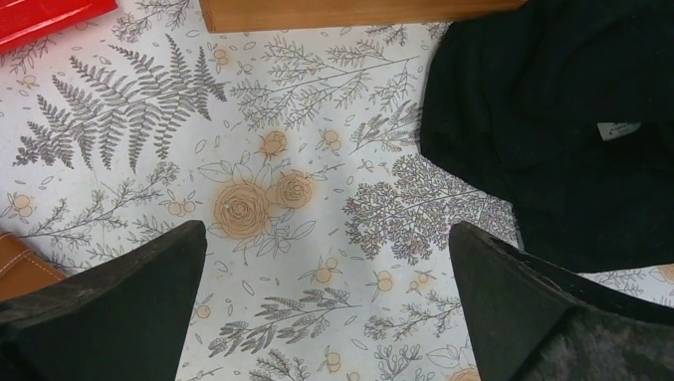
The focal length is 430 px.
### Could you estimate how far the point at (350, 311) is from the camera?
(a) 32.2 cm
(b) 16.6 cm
a

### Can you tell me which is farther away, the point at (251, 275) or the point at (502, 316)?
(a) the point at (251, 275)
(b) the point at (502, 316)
a

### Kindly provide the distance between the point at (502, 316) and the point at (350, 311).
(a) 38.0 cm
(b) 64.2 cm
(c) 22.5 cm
c

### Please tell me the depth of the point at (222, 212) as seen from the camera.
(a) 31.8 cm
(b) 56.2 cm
a

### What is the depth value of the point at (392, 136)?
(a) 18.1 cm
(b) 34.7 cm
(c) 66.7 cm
b

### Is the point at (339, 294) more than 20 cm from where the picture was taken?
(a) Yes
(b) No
a

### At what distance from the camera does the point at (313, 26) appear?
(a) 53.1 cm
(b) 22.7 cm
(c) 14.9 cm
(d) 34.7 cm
d

